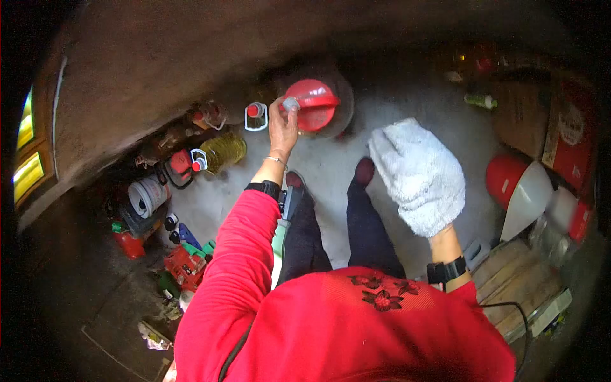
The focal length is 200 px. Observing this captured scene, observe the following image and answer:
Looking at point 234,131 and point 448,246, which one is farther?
point 234,131

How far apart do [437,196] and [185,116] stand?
98.3 cm

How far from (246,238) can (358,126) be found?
75.8 cm

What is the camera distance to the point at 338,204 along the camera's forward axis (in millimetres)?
1045

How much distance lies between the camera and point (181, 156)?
84.4 centimetres

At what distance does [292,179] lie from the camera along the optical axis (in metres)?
1.015

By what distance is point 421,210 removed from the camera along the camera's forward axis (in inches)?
12.79

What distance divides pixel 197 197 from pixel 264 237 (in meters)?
1.107

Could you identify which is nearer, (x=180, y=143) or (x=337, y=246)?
(x=180, y=143)

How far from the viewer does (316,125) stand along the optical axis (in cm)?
50.2

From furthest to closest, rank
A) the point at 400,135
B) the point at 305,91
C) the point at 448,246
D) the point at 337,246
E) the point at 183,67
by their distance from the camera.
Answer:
the point at 337,246 → the point at 183,67 → the point at 305,91 → the point at 400,135 → the point at 448,246

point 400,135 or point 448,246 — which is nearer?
point 448,246

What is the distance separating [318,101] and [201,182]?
0.969 m

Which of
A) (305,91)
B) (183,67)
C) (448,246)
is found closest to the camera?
(448,246)

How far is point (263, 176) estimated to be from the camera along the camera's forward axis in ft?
1.176

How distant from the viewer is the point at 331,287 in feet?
0.685

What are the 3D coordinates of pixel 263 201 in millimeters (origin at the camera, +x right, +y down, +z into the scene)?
(-86, 23, 332)

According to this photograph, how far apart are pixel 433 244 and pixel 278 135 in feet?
1.247

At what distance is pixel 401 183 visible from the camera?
0.329m

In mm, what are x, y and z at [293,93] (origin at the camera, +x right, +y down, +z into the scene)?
(-52, -250, 473)

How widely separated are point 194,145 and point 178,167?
6.72 inches

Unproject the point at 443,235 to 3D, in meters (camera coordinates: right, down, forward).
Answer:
(0.240, 0.087, 0.297)

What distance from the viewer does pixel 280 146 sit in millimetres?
390
